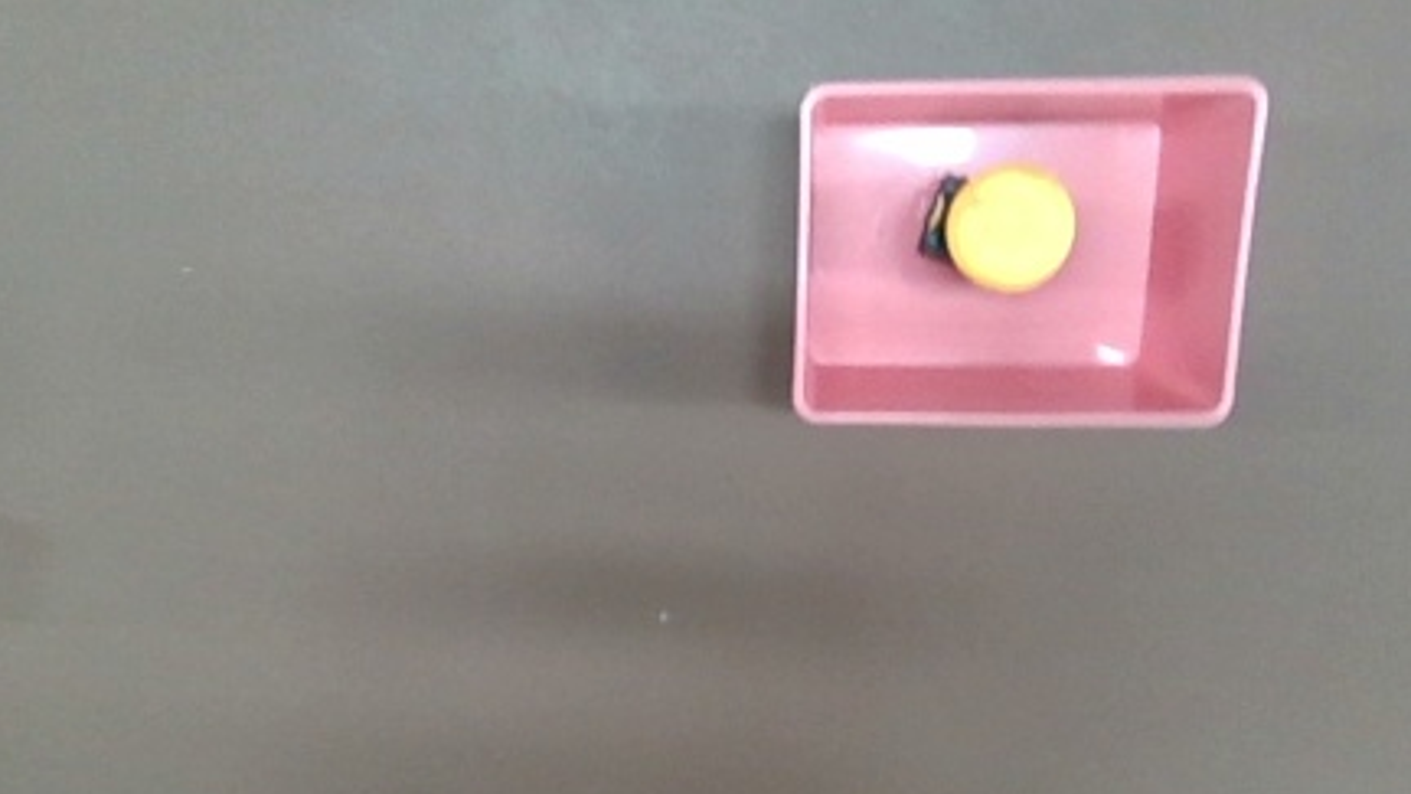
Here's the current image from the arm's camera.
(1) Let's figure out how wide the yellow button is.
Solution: 39 millimetres
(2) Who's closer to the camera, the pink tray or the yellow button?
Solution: the yellow button
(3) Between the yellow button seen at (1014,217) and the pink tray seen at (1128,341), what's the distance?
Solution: 117 millimetres
